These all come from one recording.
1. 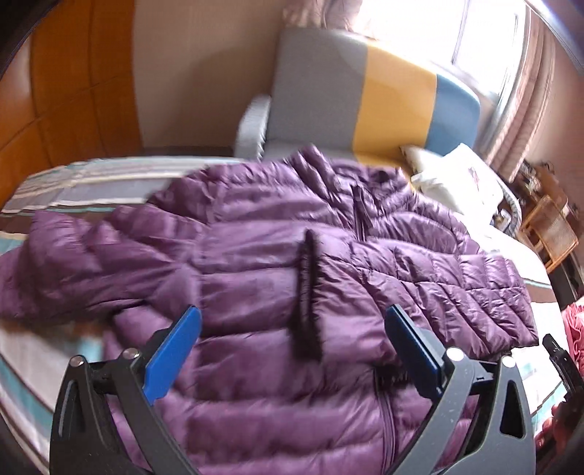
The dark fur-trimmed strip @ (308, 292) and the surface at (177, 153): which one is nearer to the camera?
The dark fur-trimmed strip @ (308, 292) is closer.

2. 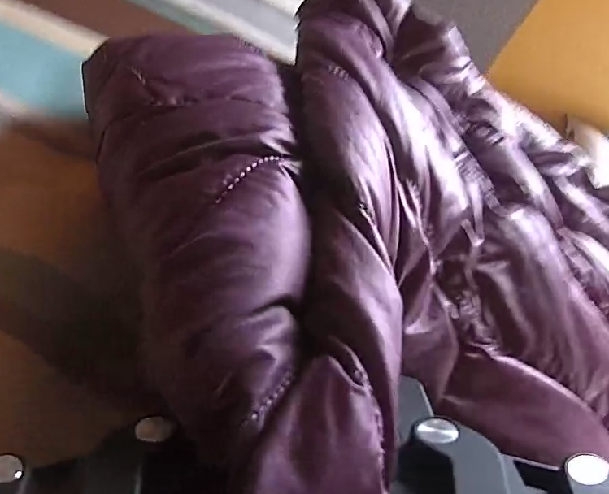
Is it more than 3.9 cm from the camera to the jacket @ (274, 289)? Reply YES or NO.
YES

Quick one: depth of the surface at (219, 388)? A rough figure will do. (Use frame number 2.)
Maybe 8 cm.

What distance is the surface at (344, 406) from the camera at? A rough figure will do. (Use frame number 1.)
Looks like 12 cm.

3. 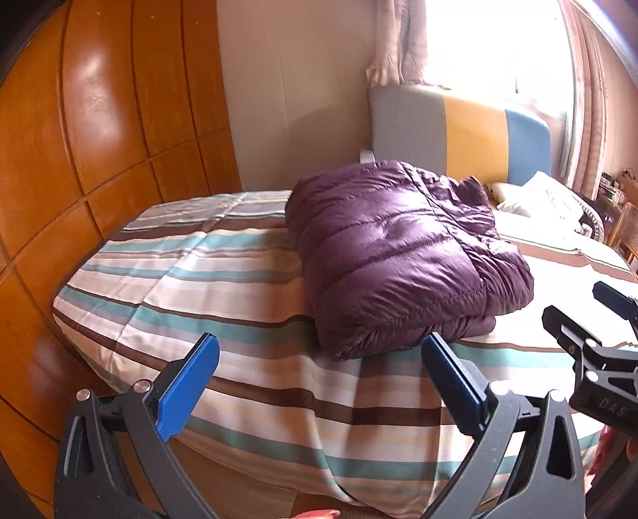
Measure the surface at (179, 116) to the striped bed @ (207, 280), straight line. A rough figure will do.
Looks like 109 cm.

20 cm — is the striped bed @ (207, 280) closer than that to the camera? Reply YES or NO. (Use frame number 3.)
NO

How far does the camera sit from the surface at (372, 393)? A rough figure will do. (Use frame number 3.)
The camera is 21 cm from the surface at (372, 393).

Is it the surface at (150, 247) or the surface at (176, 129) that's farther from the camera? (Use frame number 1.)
The surface at (176, 129) is further.

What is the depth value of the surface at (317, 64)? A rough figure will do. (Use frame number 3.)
About 109 cm.

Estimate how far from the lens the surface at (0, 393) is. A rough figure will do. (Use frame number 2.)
Roughly 11 cm.

